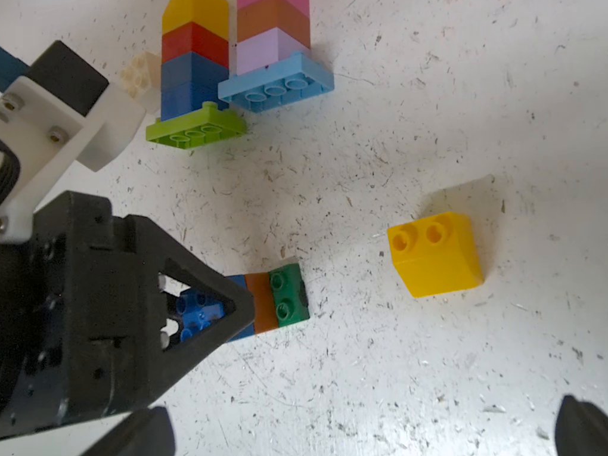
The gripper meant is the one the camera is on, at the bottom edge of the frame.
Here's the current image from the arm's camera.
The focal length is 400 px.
range to the yellow brick at pixel x=433, y=243 from gripper tips = 3.5 inches.
